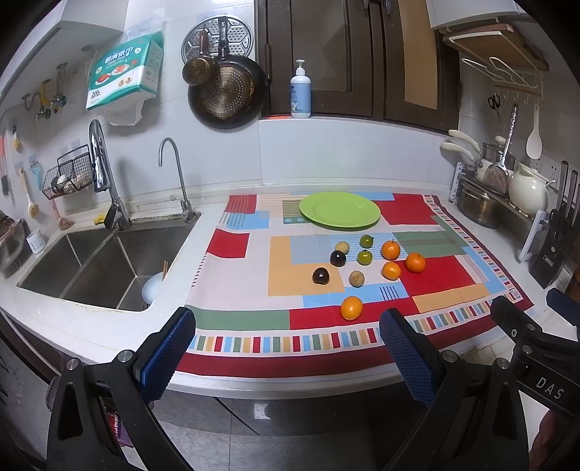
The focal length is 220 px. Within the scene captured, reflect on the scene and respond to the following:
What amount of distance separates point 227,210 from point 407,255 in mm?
475

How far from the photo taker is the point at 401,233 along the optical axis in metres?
0.50

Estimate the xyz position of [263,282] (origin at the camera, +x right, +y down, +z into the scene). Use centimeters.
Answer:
(-4.1, 6.3, 37.8)

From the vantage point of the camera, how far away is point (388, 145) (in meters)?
0.60

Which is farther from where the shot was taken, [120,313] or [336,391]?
[120,313]

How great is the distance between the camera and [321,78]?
0.55m

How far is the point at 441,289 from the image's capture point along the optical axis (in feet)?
1.11

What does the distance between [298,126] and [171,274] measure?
0.51 metres

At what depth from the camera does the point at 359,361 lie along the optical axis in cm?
24.8

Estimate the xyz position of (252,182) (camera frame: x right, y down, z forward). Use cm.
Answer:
(-10.9, -19.9, 66.9)

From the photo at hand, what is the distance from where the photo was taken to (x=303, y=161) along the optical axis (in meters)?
0.64

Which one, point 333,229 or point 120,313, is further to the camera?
point 333,229

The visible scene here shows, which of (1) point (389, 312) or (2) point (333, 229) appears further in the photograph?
(2) point (333, 229)

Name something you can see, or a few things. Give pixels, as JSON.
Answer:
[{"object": "sink", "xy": [94, 268]}]

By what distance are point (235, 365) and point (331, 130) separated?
0.62m

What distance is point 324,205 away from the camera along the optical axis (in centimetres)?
61.7

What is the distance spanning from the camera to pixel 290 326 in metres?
0.30

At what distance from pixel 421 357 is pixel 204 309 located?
323 mm
